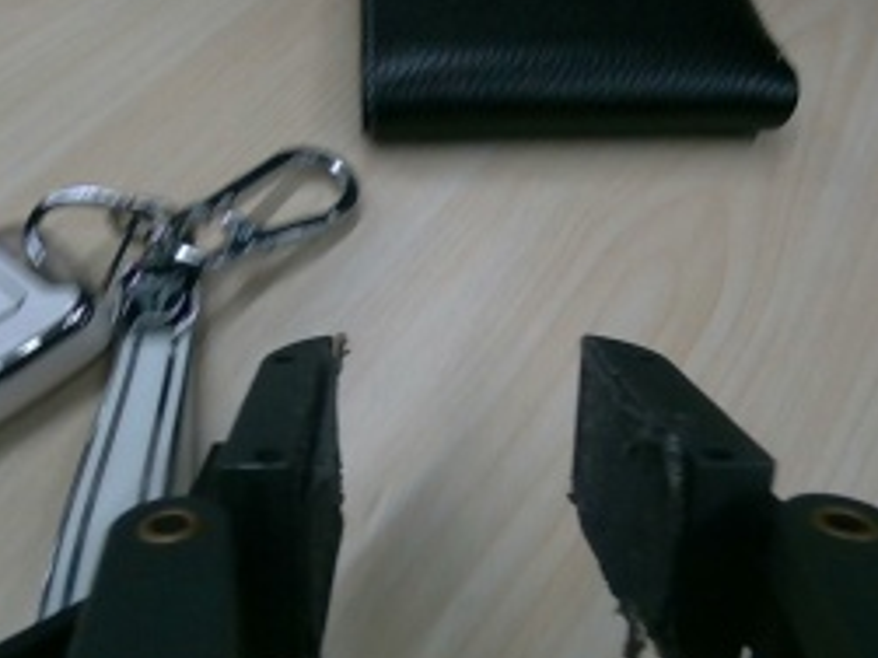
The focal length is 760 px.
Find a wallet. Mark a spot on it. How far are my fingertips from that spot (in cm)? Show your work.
Where the fingertips would meet: at (463, 393), depth ≈ 11.4 cm
Wallet: at (550, 29), depth ≈ 17.4 cm
Forward = object depth − fingertip depth = 17.4 − 11.4 = 6.0 cm
Right of the fingertips ≈ 2.5 cm
Down from the fingertips ≈ -8.0 cm
Straight-line distance = √(forward² + right² + down²) = √(6.0² + 2.5² + (-8.0)²) = 10.3 cm
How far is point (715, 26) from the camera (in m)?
0.175
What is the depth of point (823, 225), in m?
0.166
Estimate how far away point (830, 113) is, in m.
0.184
